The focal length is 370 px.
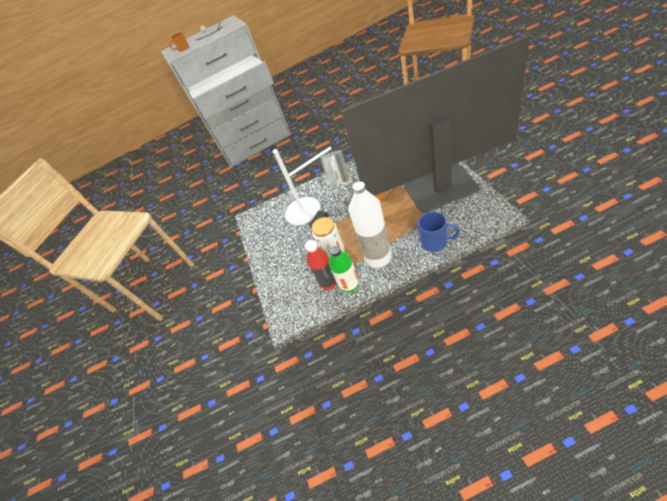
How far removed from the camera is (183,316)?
209.7 centimetres

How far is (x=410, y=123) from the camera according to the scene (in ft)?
3.543

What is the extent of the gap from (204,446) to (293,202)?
1.134m

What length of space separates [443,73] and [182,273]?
6.295 ft

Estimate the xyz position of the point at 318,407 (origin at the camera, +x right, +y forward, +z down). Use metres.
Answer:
(-0.067, 1.592, 0.676)

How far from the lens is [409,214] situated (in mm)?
1272

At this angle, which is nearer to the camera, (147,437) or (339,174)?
(339,174)

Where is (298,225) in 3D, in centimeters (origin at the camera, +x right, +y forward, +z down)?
(-12.9, 137.5, -9.5)

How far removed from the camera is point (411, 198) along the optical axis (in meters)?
1.309

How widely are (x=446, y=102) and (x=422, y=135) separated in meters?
0.113

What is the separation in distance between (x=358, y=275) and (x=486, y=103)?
2.111 ft

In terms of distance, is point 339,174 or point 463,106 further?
point 339,174

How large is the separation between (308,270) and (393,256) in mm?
289

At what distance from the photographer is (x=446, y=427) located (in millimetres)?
1420

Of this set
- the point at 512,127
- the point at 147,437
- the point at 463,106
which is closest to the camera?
the point at 463,106

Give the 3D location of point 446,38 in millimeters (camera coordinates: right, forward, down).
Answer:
(714, 2328, -1336)

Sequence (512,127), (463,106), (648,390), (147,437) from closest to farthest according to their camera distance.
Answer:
(463,106), (512,127), (648,390), (147,437)

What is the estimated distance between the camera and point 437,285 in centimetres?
180.0

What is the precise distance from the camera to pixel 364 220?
1.001 meters

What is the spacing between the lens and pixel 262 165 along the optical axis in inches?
110.58

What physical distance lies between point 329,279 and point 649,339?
1293mm

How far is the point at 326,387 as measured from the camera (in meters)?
1.636
